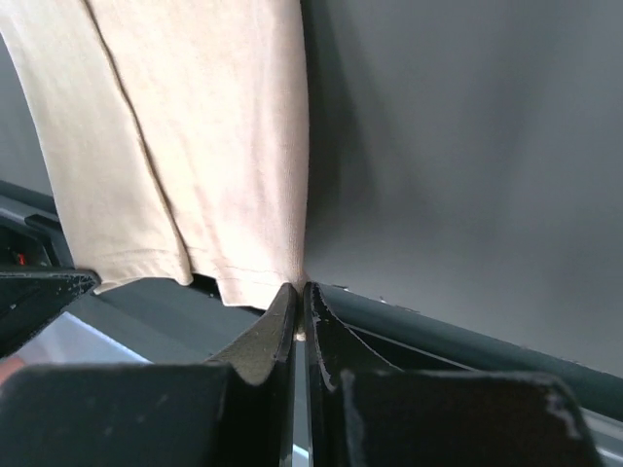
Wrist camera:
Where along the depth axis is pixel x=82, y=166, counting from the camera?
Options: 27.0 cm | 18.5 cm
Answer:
27.0 cm
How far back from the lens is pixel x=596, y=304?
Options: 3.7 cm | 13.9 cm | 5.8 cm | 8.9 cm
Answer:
13.9 cm
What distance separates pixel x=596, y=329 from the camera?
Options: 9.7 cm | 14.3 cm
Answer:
14.3 cm
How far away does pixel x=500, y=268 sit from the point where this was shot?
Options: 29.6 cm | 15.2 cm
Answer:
15.2 cm
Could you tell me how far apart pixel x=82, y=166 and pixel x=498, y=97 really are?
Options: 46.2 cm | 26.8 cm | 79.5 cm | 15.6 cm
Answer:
26.8 cm
